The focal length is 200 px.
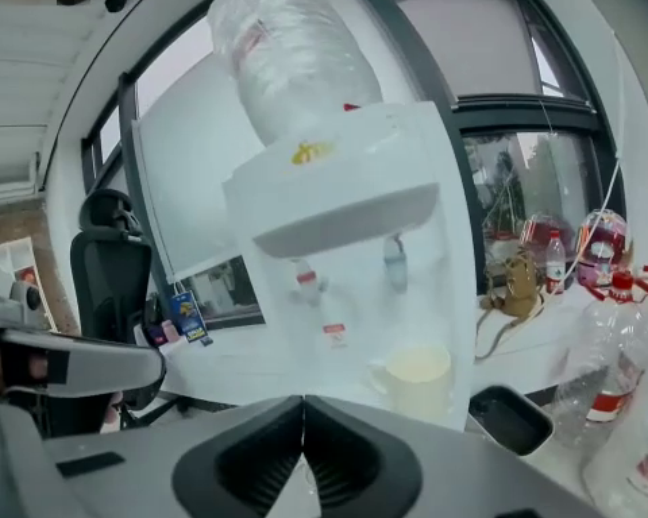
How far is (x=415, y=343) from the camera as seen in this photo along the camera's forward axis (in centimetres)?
26.3

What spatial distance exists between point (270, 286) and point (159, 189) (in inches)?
52.91

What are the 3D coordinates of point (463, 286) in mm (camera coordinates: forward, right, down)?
(226, 171, 28)

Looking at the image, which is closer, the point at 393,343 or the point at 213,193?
the point at 393,343

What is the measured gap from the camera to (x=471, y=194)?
687mm

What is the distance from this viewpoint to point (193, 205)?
40.71 inches

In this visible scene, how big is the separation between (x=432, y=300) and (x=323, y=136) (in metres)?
0.245

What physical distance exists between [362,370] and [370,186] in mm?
273

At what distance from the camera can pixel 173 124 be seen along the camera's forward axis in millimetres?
962

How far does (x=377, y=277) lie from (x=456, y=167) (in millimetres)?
165

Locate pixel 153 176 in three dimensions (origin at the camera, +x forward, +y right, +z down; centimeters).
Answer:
(106.3, -109.3, -59.5)

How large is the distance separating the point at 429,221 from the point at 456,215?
33 mm

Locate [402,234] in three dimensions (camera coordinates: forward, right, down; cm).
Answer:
(25.9, 10.1, -3.3)

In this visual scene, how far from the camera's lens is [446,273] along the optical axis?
9.58 inches

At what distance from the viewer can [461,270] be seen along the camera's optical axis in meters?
0.224

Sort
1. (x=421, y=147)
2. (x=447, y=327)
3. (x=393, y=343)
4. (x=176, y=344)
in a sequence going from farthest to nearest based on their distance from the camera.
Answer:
(x=176, y=344) > (x=393, y=343) > (x=447, y=327) > (x=421, y=147)

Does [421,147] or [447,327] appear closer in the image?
[421,147]

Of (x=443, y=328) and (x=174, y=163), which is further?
(x=174, y=163)

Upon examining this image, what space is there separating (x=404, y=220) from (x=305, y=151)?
5.69 inches

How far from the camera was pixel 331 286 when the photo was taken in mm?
296

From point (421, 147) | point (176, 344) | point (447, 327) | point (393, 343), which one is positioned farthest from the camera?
point (176, 344)

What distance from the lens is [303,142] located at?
23.5cm

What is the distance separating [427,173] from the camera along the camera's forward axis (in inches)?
8.36
